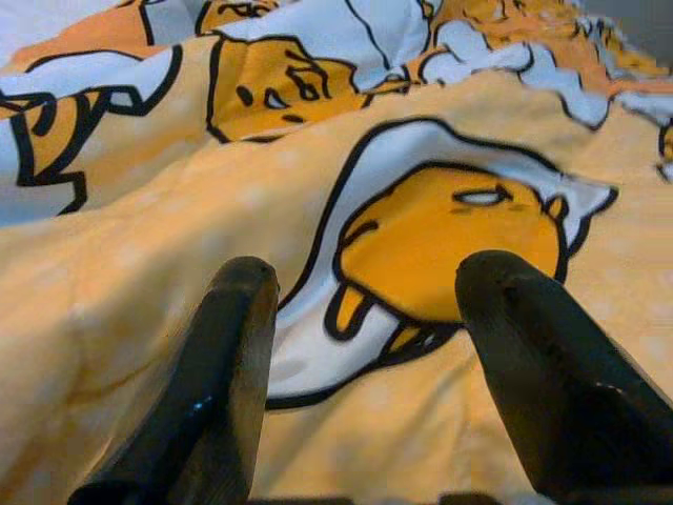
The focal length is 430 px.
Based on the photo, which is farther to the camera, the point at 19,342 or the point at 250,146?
the point at 250,146

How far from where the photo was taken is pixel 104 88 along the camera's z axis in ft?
0.752

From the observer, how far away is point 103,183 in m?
0.215

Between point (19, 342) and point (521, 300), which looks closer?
point (521, 300)

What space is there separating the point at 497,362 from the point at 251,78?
0.277 meters

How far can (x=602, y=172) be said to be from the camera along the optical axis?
0.299m

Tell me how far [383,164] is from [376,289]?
0.071 m

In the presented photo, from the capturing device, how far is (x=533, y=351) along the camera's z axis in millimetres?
70

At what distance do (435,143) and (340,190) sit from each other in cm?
7.9

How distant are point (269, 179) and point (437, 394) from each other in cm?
12.3

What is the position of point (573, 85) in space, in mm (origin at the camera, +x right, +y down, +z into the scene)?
(238, -166, 403)

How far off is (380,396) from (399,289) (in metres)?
0.053

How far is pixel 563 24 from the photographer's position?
0.563 meters

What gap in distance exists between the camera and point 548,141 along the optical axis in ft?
1.028

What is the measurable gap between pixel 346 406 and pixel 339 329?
1.29 inches

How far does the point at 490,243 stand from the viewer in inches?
9.33

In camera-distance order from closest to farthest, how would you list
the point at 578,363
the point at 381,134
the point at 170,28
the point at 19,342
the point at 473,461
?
the point at 578,363
the point at 19,342
the point at 473,461
the point at 381,134
the point at 170,28

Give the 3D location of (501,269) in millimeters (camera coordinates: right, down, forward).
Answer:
(36, 3, 88)

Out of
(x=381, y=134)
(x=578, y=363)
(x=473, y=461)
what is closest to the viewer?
(x=578, y=363)

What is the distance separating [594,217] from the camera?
0.263m

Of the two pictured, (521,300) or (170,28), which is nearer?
(521,300)

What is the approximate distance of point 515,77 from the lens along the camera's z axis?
331 millimetres

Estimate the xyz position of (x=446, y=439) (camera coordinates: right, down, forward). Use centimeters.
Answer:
(4.9, 7.6, 17.5)
